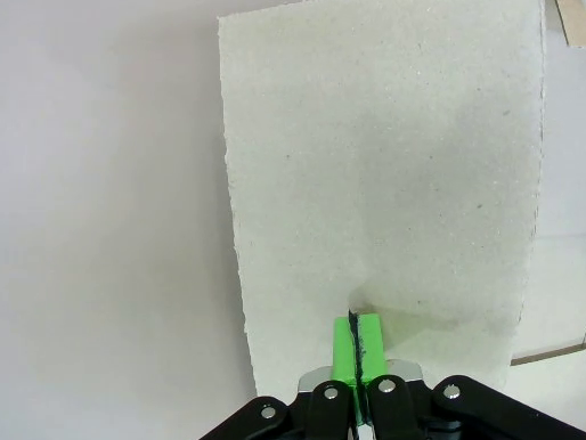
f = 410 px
### Depth estimate for the spot at (201, 363), please. (Unit: metres) Answer in JSON.
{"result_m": 0.273}

### Tell me the distance between the spot at (84, 250) and the spot at (87, 312). (Unit: metres) Answer in JSON.
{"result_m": 0.051}

### Give me the range from the camera to the spot at (7, 19). (Unit: metres) Answer in JSON.
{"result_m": 0.200}

